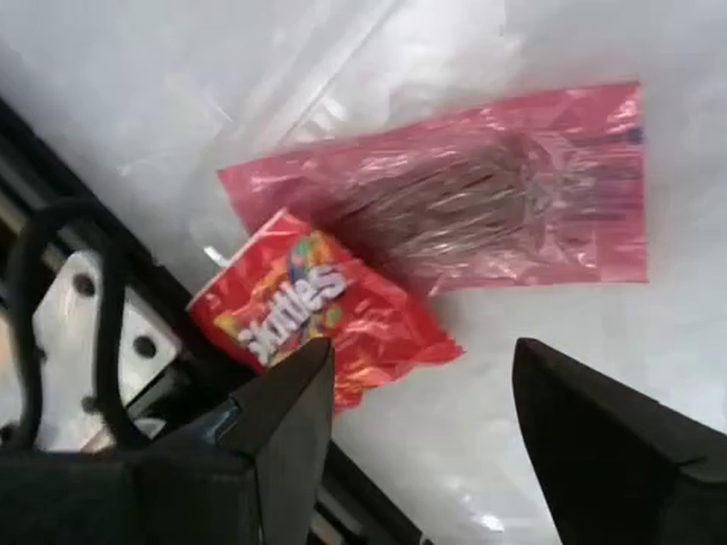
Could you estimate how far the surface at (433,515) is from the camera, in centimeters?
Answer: That's 19.6 centimeters.
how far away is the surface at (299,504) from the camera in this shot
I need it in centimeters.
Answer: Its depth is about 7.8 centimeters.
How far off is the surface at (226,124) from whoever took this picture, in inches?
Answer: The depth is 5.9 inches.
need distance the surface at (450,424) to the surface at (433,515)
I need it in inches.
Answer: Estimated: 2.0 inches.
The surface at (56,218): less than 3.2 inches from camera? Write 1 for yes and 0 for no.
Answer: 0
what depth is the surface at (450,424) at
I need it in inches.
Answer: Depth: 6.8 inches.
